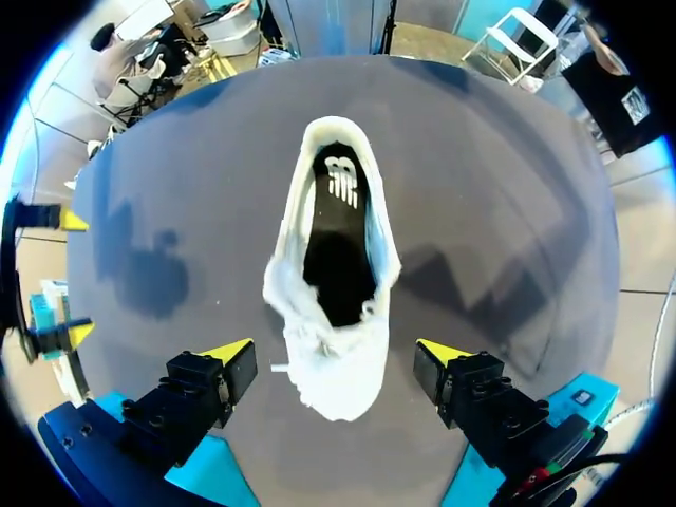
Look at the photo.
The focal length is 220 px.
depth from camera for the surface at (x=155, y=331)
approx. 26.1 centimeters
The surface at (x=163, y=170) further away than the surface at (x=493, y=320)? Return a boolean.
true
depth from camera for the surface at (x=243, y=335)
approx. 25.2 centimeters
